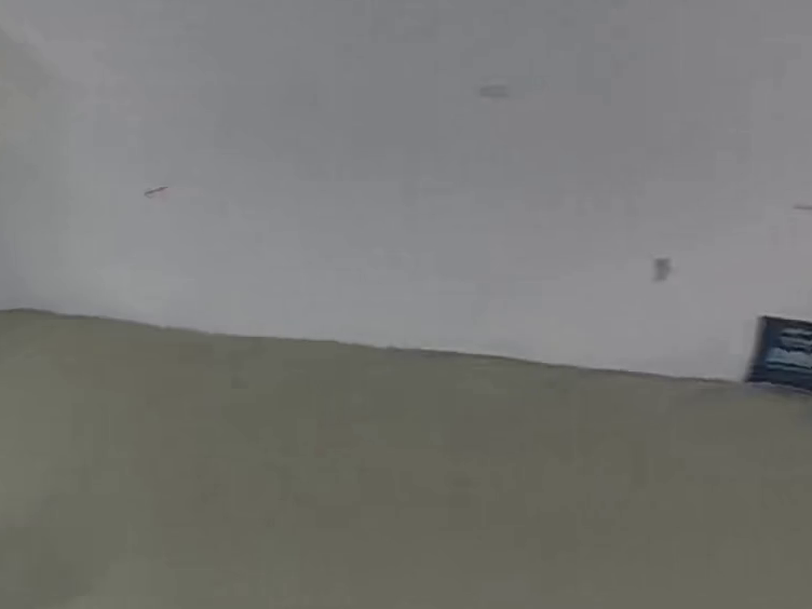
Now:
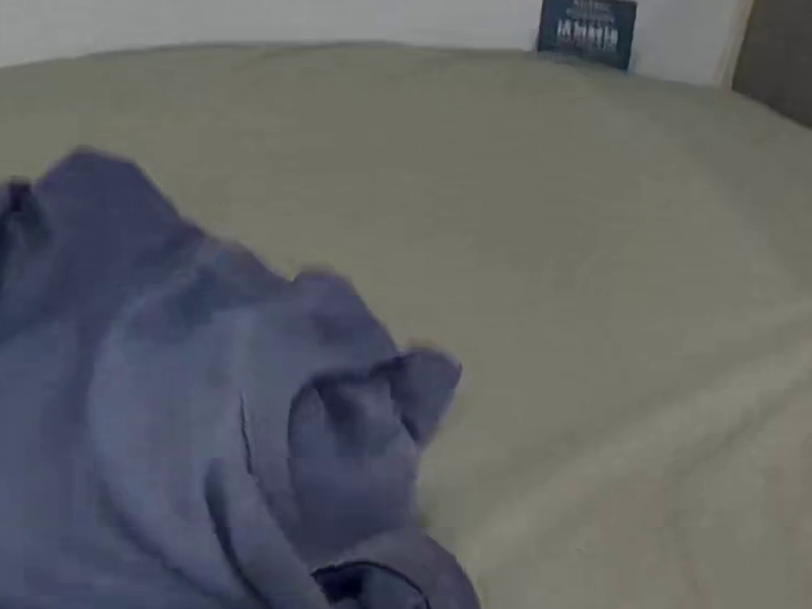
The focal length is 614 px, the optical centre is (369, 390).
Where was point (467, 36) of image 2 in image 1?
[689, 360]
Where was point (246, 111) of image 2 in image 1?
[553, 464]
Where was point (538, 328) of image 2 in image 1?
out of view
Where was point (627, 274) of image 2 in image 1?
out of view
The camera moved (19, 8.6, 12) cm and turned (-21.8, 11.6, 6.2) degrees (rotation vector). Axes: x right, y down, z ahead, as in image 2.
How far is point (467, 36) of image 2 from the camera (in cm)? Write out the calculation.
In image 1: (689, 360)
Lens distortion: too large to triangulate
Depth ~ 92.9 cm
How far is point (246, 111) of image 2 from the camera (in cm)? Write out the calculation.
In image 1: (553, 464)
Lens distortion: too large to triangulate
Depth ~ 57.9 cm
